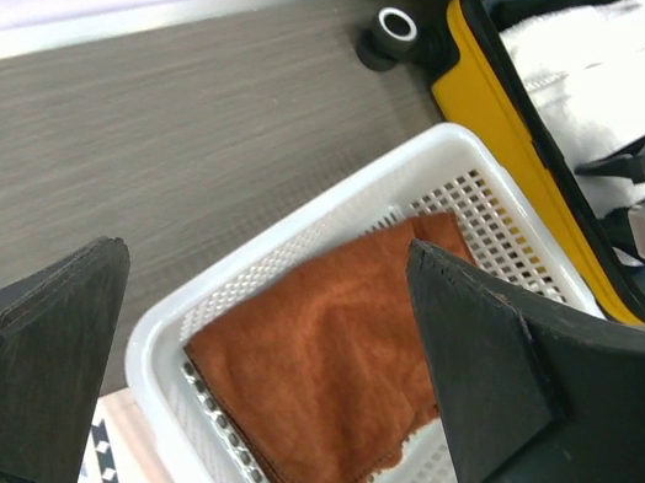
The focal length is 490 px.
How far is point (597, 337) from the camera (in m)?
0.07
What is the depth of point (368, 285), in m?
0.42
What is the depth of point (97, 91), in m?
0.42
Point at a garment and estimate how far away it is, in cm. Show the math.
Pixel: (313, 365)
Endpoints: (306, 263), (412, 431)
Span in the image = √((412 − 306)² + (431 − 263)²) = 199 px
True span ≈ 16.3 cm
Distance from the camera = focal length × true span / span in the image = 490 × 16.3 / 199 = 40.1 cm
